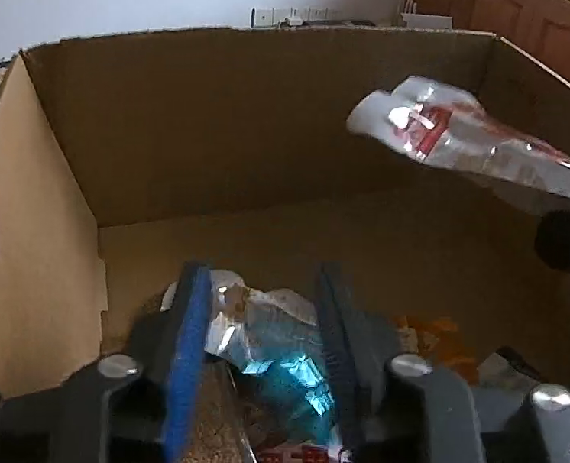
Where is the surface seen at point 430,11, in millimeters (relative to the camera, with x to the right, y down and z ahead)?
(666, -960, 1858)

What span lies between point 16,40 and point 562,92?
6.314 ft

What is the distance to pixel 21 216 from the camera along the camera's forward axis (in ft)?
0.532

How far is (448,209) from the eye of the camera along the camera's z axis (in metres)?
0.334

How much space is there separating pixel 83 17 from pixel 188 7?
0.435 m

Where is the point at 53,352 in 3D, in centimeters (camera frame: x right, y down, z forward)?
(-8.6, 4.9, 16.0)

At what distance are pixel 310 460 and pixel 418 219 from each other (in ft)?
0.652

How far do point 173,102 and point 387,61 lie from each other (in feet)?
0.427

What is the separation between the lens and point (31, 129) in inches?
7.56

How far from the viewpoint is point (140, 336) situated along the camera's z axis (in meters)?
0.094

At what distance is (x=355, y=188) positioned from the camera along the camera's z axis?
0.331 metres

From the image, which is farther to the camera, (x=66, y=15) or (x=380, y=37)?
(x=66, y=15)

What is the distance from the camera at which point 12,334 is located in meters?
0.130

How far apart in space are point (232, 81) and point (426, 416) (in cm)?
21.4

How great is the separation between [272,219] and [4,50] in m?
1.817

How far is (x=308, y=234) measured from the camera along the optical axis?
0.998 feet

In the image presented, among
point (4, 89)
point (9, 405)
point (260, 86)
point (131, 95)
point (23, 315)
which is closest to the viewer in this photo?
point (9, 405)

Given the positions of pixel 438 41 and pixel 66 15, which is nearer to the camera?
pixel 438 41

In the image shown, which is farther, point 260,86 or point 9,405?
point 260,86

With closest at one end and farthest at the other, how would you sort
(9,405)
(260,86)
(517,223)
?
(9,405) < (260,86) < (517,223)

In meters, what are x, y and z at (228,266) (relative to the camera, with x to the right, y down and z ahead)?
(-0.033, 0.021, 0.276)

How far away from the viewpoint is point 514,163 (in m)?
0.125

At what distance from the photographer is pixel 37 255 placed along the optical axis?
0.170 m
